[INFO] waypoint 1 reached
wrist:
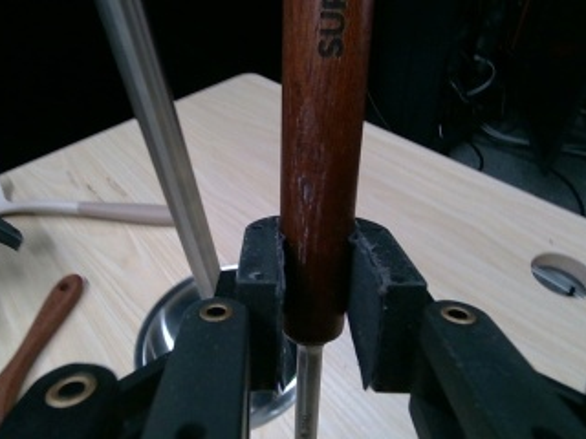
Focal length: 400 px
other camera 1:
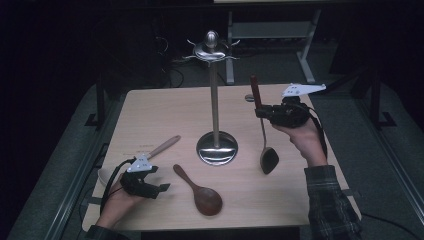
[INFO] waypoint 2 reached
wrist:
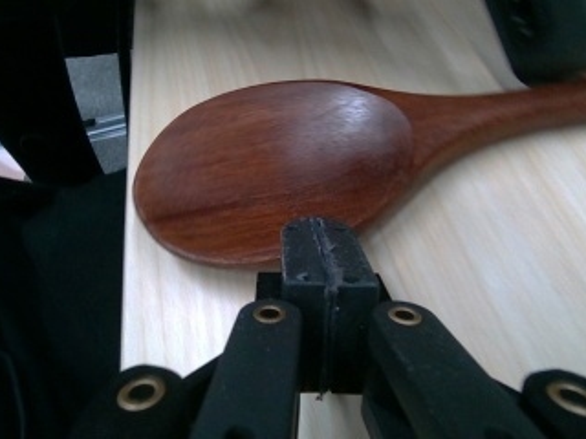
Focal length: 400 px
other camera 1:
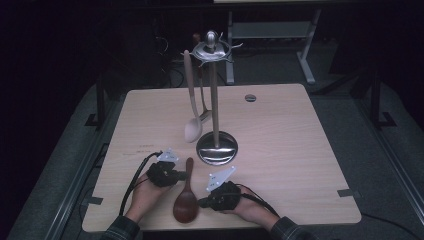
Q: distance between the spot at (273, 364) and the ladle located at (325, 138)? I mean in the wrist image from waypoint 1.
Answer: 0.046 m
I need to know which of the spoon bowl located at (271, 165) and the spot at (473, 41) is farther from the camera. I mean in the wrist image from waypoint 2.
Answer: the spot at (473, 41)
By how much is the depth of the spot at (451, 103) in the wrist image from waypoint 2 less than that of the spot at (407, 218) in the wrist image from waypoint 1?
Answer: 0.274 m
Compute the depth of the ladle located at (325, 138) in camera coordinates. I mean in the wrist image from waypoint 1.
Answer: 0.081 m
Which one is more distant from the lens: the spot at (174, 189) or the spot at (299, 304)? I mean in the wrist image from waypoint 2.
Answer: the spot at (174, 189)
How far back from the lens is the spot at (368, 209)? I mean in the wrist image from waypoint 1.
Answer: 0.424 m
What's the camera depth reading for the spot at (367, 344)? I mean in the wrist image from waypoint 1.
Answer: 0.082 m
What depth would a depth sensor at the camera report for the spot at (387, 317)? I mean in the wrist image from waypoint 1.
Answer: 0.074 m
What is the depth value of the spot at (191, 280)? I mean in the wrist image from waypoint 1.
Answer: 0.353 m
